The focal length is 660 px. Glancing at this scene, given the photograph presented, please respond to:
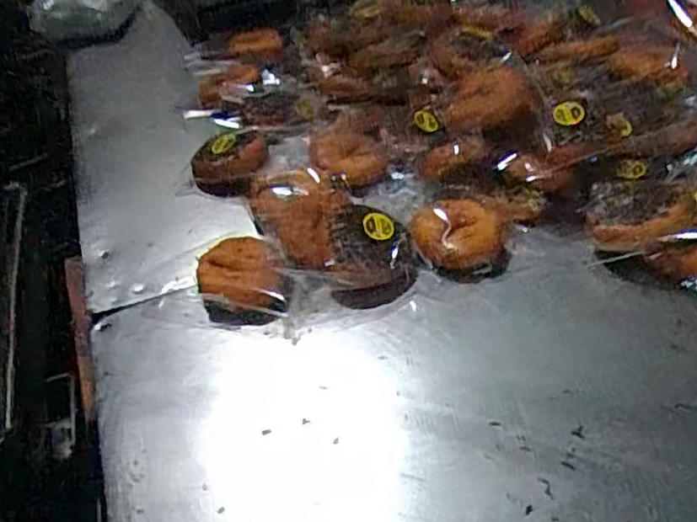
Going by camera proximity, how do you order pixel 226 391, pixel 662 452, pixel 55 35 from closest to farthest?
pixel 662 452
pixel 226 391
pixel 55 35

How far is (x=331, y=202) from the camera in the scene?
0.719 meters

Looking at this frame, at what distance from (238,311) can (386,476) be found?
238 millimetres

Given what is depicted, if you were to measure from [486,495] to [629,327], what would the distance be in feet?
0.763

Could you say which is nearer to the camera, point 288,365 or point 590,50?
point 288,365

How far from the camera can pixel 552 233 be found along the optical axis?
2.364 ft

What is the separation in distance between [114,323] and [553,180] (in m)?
0.506

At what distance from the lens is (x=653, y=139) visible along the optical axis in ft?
2.477

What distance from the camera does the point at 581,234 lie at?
0.699 meters

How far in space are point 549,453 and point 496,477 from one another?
1.97 inches

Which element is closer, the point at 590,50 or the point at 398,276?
the point at 398,276

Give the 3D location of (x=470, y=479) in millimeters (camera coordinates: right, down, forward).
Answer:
(98, 176, 533)

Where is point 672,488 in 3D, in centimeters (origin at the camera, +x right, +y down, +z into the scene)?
(25.2, 17.7, 51.6)

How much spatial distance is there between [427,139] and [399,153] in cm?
3.8

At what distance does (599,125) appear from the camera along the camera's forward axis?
0.736 m

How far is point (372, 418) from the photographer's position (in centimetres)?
57.7

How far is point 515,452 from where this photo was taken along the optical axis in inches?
21.58

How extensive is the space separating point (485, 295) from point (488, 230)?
78 mm

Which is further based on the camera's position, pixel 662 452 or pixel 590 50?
pixel 590 50

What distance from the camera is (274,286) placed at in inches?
26.65

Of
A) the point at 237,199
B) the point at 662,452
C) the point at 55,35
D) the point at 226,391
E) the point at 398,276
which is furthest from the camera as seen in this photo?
the point at 55,35

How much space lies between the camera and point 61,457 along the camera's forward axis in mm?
579

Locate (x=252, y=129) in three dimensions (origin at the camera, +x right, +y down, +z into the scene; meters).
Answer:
(-0.130, -0.178, 0.898)
